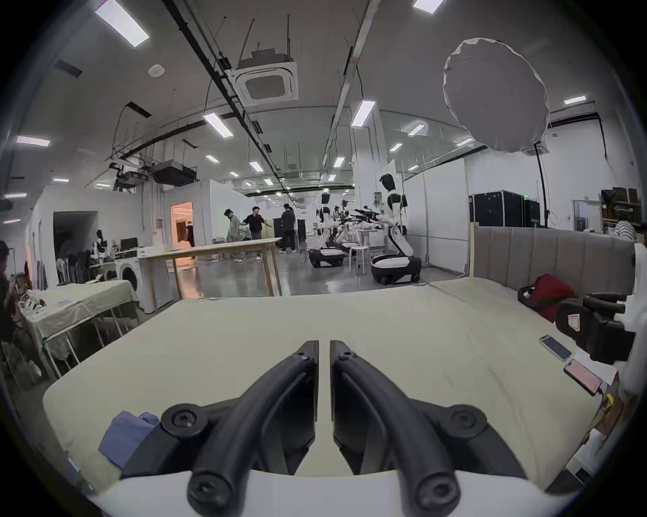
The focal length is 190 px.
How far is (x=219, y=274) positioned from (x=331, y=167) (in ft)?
20.91

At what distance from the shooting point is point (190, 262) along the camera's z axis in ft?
19.47

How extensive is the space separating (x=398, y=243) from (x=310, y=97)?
5.38m

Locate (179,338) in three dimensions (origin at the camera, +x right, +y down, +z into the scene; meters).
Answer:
(-0.577, 0.320, 0.582)

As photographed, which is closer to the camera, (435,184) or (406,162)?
(435,184)

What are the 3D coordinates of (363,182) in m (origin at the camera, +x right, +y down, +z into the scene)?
(1.246, -2.430, 5.701)

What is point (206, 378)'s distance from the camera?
39.6 centimetres

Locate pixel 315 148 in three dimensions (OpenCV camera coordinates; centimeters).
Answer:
(-38.6, -496.6, 773.0)

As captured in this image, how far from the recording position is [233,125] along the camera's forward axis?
5.22m

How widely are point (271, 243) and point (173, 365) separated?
1.48 meters

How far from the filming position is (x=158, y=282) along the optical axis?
1.93 meters

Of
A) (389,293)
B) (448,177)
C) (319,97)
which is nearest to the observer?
(389,293)

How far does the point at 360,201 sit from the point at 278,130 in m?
4.35

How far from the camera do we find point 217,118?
2.90 m

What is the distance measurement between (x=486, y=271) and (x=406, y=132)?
7532 millimetres

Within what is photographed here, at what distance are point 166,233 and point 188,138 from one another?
3.92m

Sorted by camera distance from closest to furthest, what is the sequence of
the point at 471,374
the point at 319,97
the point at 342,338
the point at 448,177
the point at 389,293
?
the point at 471,374 < the point at 342,338 < the point at 389,293 < the point at 448,177 < the point at 319,97

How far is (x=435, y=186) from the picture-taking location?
2757 millimetres

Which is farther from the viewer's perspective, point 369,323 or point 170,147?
point 170,147

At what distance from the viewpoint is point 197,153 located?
6527 millimetres

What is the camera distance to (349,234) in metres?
5.11

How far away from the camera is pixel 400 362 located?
445 mm

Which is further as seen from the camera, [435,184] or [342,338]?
[435,184]
